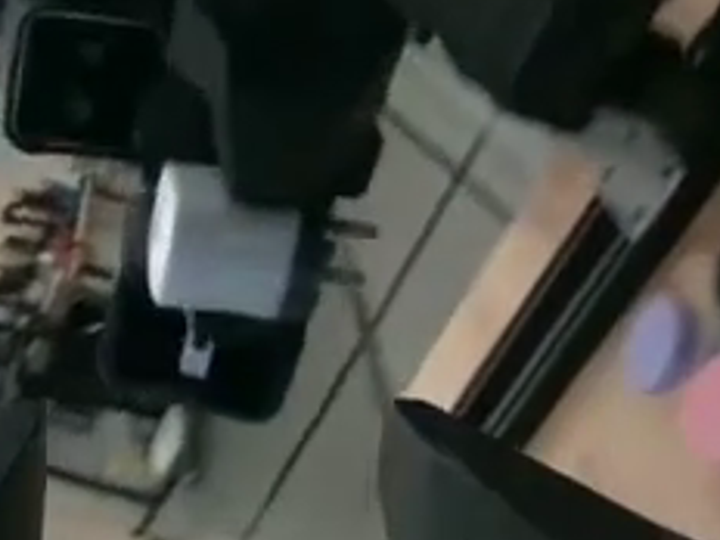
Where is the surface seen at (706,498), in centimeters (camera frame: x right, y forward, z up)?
(17.1, 56.3, -11.6)

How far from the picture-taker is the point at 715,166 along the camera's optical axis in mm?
626

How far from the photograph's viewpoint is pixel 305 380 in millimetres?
3605

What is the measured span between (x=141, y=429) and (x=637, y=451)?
440.3 centimetres

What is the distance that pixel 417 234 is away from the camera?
123.97 inches

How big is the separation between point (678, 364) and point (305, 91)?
0.888 feet

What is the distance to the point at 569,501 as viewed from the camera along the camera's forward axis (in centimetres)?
8.6

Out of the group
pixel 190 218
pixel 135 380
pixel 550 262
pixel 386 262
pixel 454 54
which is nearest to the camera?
pixel 190 218

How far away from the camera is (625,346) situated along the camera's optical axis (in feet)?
2.18

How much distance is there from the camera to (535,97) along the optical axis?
1.878ft

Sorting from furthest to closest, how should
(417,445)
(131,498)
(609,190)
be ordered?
(131,498)
(609,190)
(417,445)

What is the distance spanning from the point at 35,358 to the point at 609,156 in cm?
390.1

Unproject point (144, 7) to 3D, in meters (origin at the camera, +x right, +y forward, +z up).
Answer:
(-0.063, 0.286, 0.076)

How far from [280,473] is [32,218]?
6.922 ft

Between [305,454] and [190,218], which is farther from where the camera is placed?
[305,454]

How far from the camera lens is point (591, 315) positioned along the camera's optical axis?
0.68 m

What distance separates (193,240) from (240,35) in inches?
2.27

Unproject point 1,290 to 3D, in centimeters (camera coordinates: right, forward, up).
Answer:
(-174.7, 470.4, -10.1)

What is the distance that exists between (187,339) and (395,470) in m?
0.22

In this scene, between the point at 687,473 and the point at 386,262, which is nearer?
the point at 687,473

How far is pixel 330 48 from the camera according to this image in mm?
245

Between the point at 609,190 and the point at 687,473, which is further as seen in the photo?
the point at 609,190

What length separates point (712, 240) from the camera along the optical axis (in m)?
0.62
